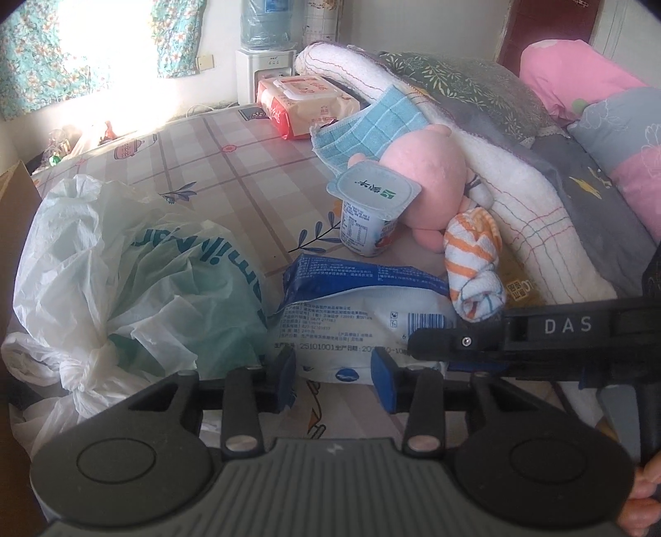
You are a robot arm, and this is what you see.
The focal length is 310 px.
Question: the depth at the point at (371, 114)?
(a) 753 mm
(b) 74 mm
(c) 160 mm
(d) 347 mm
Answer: d

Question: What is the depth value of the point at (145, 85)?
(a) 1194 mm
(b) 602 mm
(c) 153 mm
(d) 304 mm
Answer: a

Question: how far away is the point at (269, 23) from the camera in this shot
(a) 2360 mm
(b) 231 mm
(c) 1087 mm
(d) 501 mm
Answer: c

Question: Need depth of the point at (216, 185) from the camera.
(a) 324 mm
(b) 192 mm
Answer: a

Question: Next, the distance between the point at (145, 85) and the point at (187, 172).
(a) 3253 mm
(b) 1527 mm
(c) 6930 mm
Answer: b

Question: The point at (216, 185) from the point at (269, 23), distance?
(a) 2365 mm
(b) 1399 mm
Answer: b

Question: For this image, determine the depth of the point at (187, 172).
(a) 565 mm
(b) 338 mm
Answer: b

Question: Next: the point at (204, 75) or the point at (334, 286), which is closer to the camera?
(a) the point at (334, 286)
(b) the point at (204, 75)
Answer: a

